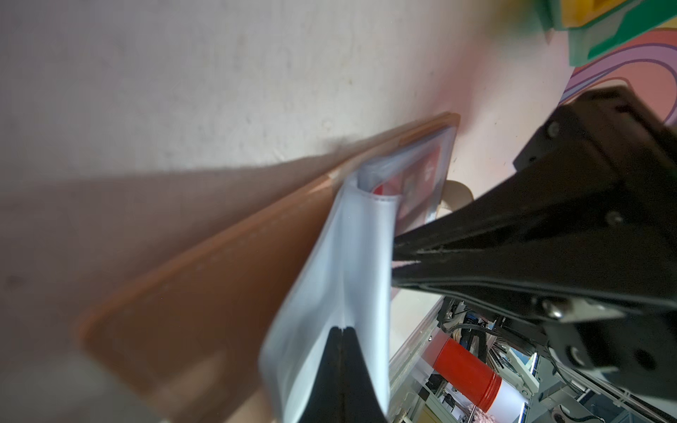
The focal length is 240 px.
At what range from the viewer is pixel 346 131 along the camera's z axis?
0.244 feet

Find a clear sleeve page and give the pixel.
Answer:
(329, 271)

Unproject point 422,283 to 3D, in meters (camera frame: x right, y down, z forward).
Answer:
(0.034, 0.029, 0.097)

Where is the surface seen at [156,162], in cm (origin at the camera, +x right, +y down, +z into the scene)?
(-3.4, -0.8, 4.4)

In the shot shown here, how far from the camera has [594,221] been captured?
8.7cm

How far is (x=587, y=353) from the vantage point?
0.097 m

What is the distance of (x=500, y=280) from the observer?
0.263 feet

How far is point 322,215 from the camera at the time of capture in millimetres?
81

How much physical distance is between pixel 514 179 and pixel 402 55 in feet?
0.195

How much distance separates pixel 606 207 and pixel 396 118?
78mm

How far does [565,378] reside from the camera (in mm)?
634

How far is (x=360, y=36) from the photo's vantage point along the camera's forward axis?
0.063m

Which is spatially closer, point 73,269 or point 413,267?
point 73,269

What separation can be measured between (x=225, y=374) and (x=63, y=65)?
8.0 centimetres

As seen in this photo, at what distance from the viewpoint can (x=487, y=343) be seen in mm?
824

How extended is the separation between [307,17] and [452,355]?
87.5cm

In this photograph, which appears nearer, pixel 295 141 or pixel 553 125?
pixel 295 141
